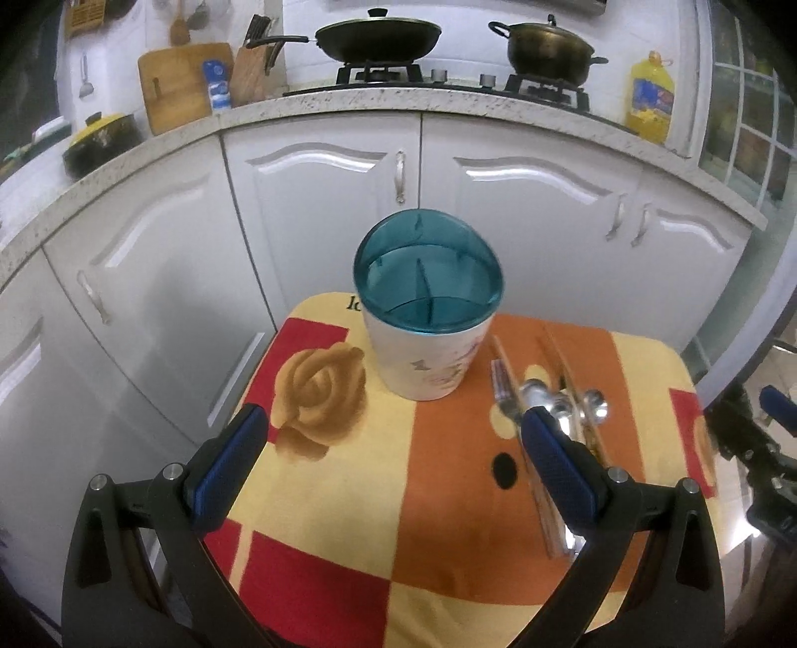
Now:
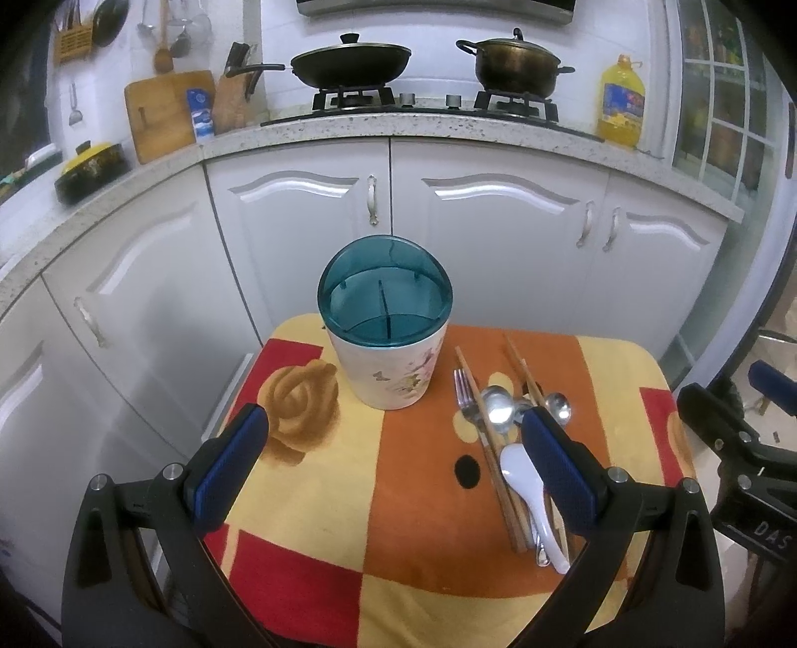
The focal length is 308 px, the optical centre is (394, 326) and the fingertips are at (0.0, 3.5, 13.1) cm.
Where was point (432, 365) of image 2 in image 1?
[473, 355]
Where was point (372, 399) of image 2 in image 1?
[404, 388]
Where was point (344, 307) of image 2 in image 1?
[380, 287]
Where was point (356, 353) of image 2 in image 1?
[396, 337]
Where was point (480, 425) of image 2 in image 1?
[517, 421]
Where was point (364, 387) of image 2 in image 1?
[395, 375]
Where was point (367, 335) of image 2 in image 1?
[410, 319]
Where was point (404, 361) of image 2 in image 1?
[449, 349]
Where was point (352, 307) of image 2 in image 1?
[388, 286]
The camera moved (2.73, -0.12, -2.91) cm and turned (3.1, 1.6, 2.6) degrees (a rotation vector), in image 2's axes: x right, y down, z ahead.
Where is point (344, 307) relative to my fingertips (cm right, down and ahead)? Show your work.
Same point in image 1: (380, 287)
Lens distortion: small
Corrected for the turn = (380, 287) rotated by (-3.1, -1.6, -2.6) degrees = (370, 305)
Shift in x = 370 - 344 = 26 px
Pixels from centre = 370 - 394 = -24 px
Depth = (focal length * move right - pixels from centre * move ahead) / shift = (308 * 2.73 - (-24) * (-2.91)) / 26 = (840.84 - 69.84) / 26 = 771 / 26 = 29.7 cm
Right of the camera = (x - centre x) * depth / focal length = (344 - 394) * 29.7 / 308 = -4.8 cm
Down from the camera = (y - centre y) * depth / focal length = (307 - 326) * 29.7 / 308 = -1.8 cm
From the fingertips = (right, down, depth) - fingertips = (-4.8, -1.8, 29.7) - (0.0, 3.5, 13.1) = (-4.8, -5.3, 16.6) cm
Is that point where the fingertips would close? no
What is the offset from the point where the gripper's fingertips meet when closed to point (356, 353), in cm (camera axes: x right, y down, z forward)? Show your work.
Same point in image 1: (396, 337)
Lens distortion: small
Corrected for the turn = (396, 337) rotated by (-3.1, -1.6, -2.6) degrees = (388, 354)
Shift in x = 388 - 356 = 32 px
Pixels from centre = 388 - 394 = -6 px
Depth = (focal length * move right - pixels from centre * move ahead) / shift = (308 * 2.73 - (-6) * (-2.91)) / 32 = (840.84 - 17.46) / 32 = 823.38 / 32 = 25.7 cm
Right of the camera = (x - centre x) * depth / focal length = (356 - 394) * 25.7 / 308 = -3.2 cm
Down from the camera = (y - centre y) * depth / focal length = (353 - 326) * 25.7 / 308 = 2.3 cm
From the fingertips = (right, down, depth) - fingertips = (-3.2, 2.3, 25.7) - (0.0, 3.5, 13.1) = (-3.2, -1.2, 12.6) cm
Is that point where the fingertips would close? no
